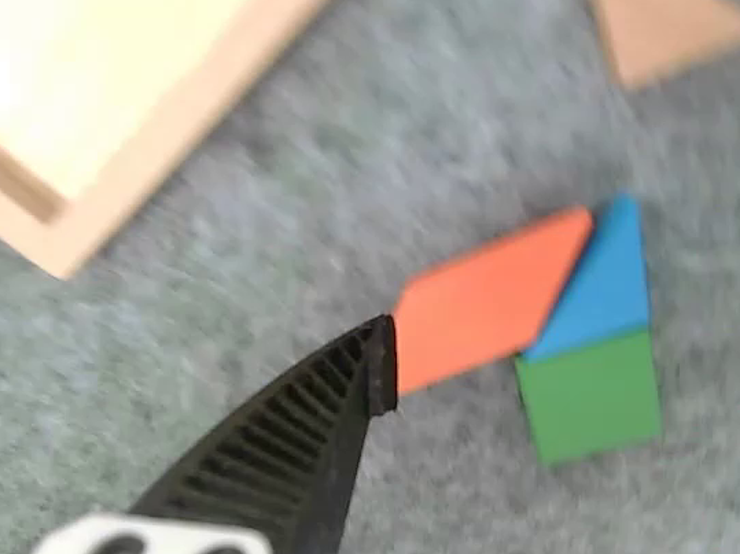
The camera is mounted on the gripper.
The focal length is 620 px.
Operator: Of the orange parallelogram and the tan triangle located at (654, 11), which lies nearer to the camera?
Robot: Closer: the tan triangle
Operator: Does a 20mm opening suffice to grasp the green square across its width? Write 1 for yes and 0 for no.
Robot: 0
